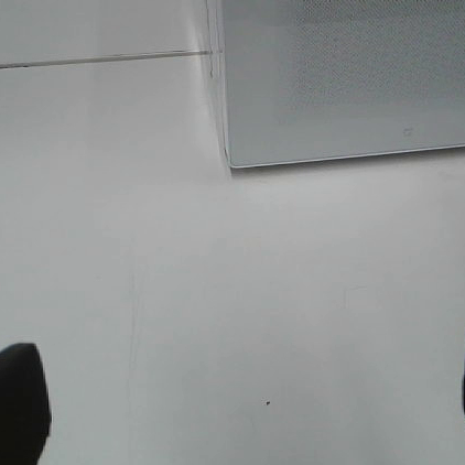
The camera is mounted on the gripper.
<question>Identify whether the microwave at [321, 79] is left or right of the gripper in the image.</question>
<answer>right</answer>
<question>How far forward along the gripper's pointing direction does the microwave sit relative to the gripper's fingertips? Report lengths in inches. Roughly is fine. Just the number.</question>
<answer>15</answer>
